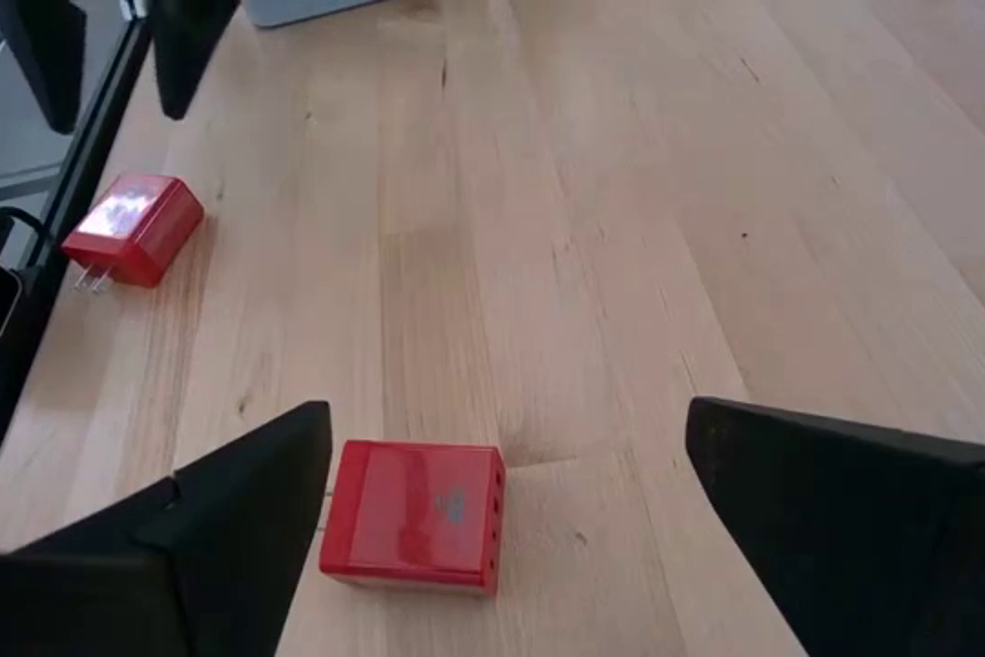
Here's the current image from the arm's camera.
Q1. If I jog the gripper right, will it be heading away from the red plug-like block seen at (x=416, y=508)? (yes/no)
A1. Yes

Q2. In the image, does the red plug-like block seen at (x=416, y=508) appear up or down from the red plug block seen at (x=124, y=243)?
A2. Down

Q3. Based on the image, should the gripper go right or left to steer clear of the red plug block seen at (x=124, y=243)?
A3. Right

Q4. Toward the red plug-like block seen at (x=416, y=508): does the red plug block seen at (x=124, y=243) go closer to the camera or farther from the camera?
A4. Closer

